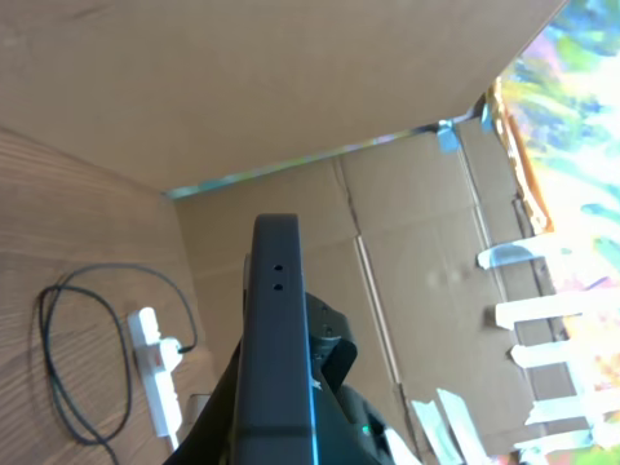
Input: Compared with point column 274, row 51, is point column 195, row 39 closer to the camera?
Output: yes
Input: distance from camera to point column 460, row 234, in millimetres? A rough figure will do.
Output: roughly 1053 mm
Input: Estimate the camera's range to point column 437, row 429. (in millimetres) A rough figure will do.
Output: roughly 1034 mm
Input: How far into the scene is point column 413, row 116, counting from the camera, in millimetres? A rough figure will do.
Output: roughly 971 mm
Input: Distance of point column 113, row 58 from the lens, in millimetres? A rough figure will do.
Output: roughly 419 mm
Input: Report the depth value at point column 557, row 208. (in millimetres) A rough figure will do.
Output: roughly 1064 mm
